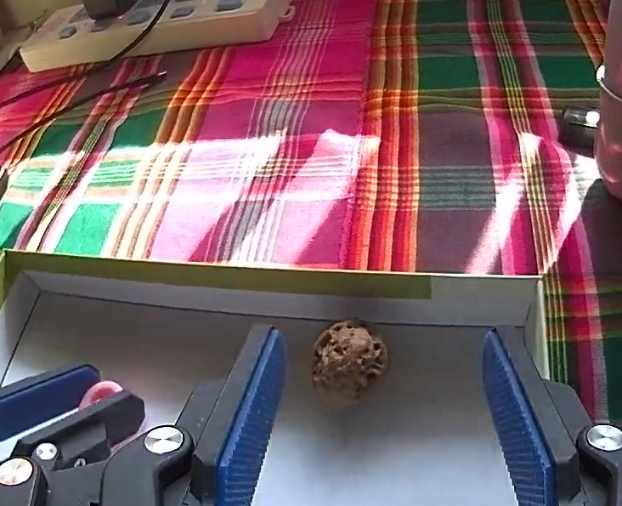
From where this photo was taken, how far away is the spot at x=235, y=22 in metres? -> 0.346
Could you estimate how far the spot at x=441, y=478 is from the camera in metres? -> 0.164
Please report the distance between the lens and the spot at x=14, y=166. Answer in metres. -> 0.335
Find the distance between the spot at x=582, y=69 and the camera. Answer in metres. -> 0.274
